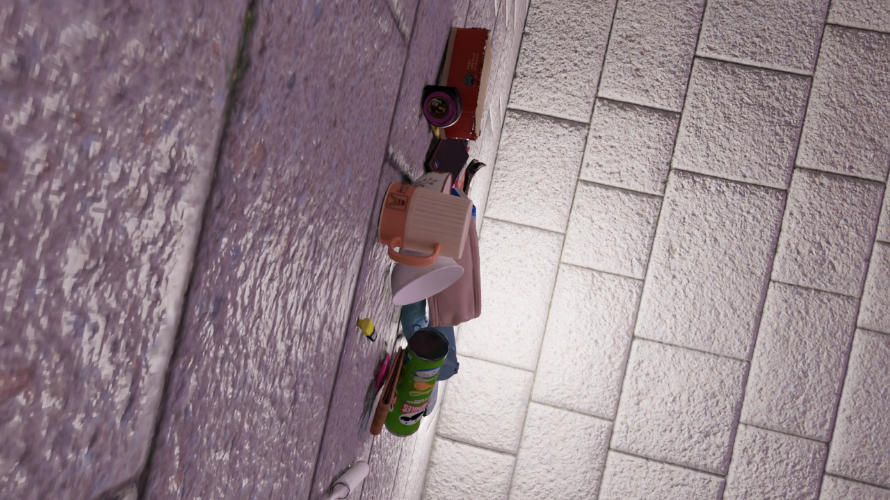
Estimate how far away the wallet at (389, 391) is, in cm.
103.0
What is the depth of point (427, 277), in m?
0.93
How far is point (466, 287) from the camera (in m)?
1.08
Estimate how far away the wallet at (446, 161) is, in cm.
109.2
